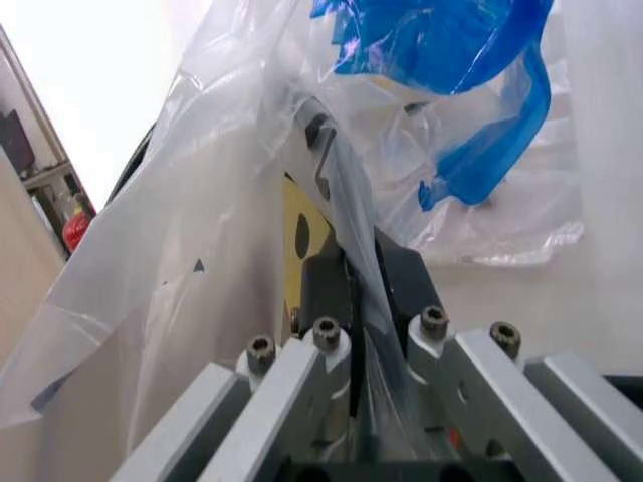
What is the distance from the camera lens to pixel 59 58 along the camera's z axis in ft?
2.173

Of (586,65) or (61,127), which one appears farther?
(61,127)

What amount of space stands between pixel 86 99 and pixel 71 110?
69mm

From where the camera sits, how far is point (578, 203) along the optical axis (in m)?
0.315

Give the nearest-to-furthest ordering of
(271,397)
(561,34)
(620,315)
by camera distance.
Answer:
(271,397) → (561,34) → (620,315)

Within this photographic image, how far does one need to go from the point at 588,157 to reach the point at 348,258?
359 mm

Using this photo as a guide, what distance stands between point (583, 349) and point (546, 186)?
20.1cm

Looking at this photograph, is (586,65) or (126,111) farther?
(126,111)

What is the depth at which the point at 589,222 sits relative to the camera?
35.7 cm

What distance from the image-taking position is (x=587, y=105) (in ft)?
1.062

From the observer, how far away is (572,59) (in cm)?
31.6

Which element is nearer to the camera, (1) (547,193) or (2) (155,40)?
(1) (547,193)

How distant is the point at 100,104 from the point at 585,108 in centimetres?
79.3

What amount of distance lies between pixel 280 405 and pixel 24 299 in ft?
7.031

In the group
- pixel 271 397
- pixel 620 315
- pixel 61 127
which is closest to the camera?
pixel 271 397

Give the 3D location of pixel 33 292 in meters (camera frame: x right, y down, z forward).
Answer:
(-1.450, 0.188, 1.643)

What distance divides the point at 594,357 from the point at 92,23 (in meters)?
0.879

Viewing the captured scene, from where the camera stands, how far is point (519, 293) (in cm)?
42.1

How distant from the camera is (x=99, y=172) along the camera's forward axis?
29.16 inches

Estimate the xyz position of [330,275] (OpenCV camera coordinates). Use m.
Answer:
(0.004, 0.008, 0.109)

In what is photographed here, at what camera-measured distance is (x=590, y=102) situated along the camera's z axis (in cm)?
32.2

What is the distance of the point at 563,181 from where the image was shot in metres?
0.314

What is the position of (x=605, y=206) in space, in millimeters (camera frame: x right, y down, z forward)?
(307, -30, 346)
